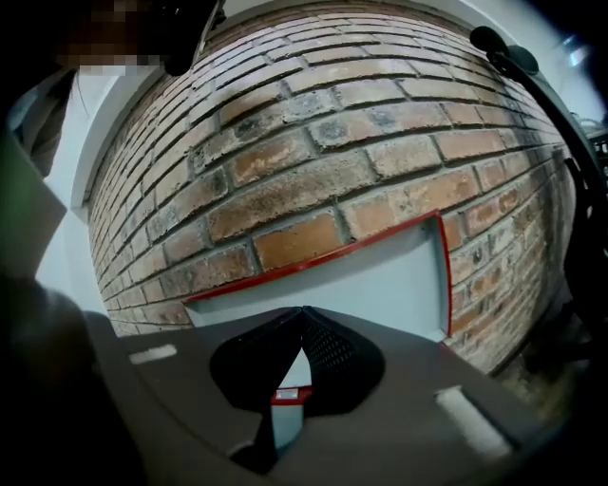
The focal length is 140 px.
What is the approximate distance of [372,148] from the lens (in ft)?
0.514

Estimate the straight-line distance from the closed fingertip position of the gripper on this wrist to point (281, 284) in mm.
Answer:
79

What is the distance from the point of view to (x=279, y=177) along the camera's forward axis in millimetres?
175

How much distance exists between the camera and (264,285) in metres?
0.184

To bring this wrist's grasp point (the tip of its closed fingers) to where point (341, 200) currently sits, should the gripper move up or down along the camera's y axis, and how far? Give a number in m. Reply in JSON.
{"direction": "up", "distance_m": 0.098}

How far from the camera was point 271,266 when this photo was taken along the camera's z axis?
18.4cm

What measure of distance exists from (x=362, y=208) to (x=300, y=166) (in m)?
0.093

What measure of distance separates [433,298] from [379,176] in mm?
193

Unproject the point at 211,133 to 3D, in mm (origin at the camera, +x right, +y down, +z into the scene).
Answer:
(-158, -176, 183)

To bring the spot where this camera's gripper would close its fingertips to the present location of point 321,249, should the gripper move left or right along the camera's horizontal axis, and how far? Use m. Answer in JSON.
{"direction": "right", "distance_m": 0.027}

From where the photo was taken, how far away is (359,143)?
0.520ft

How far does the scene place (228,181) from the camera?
18.4 cm

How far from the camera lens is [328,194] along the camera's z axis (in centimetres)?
16.9

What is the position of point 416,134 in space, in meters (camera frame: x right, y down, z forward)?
(0.157, -0.146, 0.145)

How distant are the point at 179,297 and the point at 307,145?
347 millimetres

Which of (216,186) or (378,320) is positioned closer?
(378,320)

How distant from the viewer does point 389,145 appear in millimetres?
153

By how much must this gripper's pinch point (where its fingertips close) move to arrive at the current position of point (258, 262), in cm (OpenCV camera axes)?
(-5.6, -2.0, 7.9)

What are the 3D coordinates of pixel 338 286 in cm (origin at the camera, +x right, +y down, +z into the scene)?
(4.2, 6.1, 17.3)

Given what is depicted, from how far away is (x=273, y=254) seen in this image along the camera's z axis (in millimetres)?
183

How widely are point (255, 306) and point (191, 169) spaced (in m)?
0.247

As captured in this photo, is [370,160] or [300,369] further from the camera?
[300,369]

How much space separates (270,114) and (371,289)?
28.5cm

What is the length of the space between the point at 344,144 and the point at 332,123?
36mm

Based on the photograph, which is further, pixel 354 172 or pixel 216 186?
pixel 216 186
